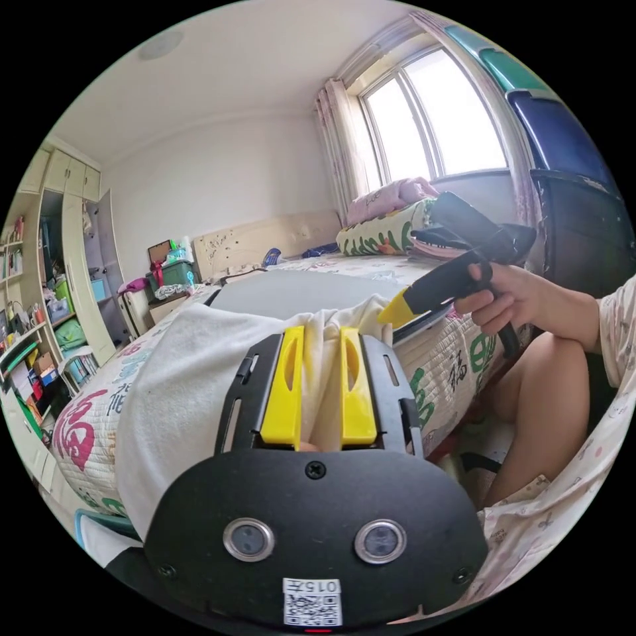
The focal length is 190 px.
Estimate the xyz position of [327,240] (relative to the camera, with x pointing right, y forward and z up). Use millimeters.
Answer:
(98, 3287, 1540)

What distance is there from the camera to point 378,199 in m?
1.494

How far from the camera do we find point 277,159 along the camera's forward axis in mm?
2447

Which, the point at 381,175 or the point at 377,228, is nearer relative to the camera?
the point at 377,228

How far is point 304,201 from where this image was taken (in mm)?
2926

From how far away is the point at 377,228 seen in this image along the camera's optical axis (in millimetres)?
1461

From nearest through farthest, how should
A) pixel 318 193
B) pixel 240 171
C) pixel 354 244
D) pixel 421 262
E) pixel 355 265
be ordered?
pixel 421 262, pixel 355 265, pixel 354 244, pixel 240 171, pixel 318 193

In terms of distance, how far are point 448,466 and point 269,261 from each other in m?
3.165

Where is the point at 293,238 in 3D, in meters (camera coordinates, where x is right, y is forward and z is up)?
(-0.512, 3.058, 1.482)

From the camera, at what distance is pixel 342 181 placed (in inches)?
97.10

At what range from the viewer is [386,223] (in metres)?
1.354

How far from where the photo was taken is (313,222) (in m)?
3.119

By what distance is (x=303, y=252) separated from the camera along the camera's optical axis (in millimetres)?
2989

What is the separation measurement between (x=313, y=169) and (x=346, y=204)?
102.5 centimetres

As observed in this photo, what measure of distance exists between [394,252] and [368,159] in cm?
201.4

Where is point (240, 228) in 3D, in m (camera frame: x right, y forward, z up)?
(-1.364, 2.696, 1.567)

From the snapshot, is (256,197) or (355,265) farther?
(256,197)

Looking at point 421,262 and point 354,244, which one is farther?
point 354,244

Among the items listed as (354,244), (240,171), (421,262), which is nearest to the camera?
(421,262)

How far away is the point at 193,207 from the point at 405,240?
3.197 meters

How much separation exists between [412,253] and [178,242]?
3.278 m

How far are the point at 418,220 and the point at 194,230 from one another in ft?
10.394

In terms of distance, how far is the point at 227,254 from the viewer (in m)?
2.710
